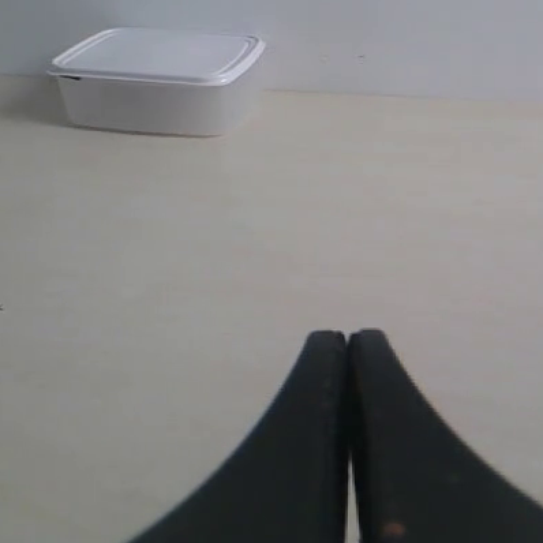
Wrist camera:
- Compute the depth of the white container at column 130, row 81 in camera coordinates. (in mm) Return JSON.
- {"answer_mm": 602}
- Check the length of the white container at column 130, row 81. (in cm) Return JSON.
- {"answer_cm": 18.6}
